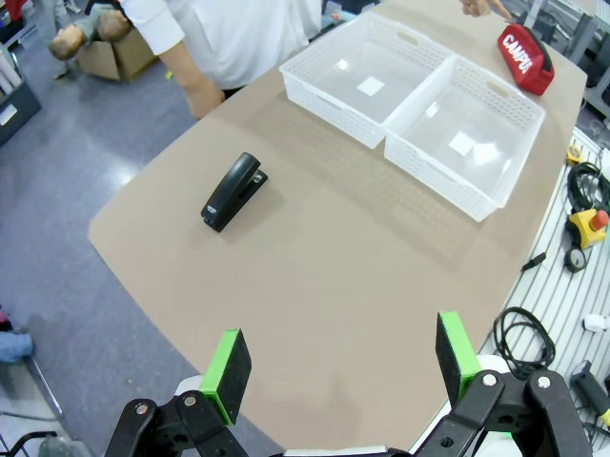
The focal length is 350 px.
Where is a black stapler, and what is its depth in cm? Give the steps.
Position in the image: (244, 178)
Edge pixels: (207, 224), (259, 161)
Size in the image = √((259 - 207)² + (224 - 161)²) = 82 px
Physical size ≈ 11.8 cm
Depth = focal length × physical size / size in the image = 350 × 11.8 / 82 = 50.4 cm
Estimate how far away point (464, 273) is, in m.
0.477
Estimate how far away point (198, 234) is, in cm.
50.7
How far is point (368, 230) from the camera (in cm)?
50.8
